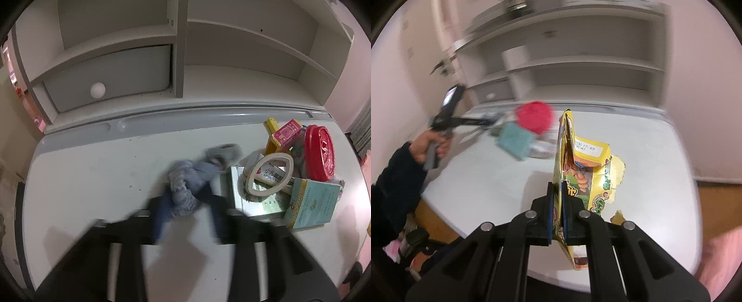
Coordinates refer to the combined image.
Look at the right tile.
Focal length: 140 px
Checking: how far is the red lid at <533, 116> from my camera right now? 289 mm
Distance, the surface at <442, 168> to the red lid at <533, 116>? 298 mm
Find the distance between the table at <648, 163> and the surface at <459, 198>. 373 mm
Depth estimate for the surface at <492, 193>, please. 230 mm
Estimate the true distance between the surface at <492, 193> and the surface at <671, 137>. 397 mm
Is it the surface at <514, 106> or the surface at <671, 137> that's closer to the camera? the surface at <671, 137>
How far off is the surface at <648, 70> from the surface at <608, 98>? 159 mm
